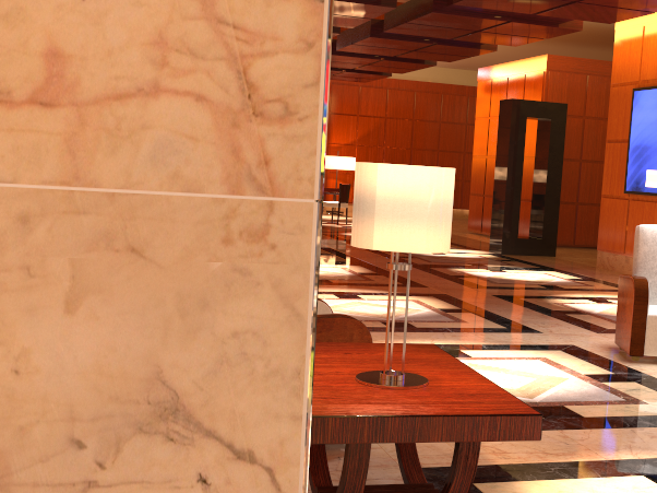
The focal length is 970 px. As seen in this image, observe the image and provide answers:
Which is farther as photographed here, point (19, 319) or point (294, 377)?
point (294, 377)

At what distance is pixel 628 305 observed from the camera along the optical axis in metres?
6.85

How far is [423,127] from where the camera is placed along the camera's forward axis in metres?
27.1

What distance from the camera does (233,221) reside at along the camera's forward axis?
5.15ft

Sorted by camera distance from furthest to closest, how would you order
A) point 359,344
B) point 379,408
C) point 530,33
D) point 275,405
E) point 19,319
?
point 530,33 → point 359,344 → point 379,408 → point 275,405 → point 19,319

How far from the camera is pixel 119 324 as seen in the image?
154 cm

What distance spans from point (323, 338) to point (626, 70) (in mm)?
10576

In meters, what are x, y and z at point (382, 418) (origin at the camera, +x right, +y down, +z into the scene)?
(0.16, 0.50, 2.82)

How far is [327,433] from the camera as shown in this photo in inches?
110

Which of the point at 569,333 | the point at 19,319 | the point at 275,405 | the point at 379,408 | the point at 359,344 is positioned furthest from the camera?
the point at 569,333

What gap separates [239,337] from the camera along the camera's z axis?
159 centimetres

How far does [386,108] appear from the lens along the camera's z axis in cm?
2678

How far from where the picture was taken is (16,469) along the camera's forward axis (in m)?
1.53

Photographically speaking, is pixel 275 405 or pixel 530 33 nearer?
pixel 275 405

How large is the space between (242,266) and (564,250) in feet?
53.1

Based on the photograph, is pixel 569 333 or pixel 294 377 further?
pixel 569 333

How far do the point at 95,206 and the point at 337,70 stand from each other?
19861 mm

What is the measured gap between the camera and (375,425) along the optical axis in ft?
9.26

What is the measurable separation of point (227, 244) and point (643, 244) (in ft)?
19.9

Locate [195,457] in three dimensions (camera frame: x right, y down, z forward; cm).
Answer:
(-22, 34, 159)

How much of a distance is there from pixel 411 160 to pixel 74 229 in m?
25.8

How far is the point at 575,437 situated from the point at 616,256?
31.1 feet

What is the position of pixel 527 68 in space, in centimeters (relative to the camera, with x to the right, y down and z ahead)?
(378, -338, 1821)
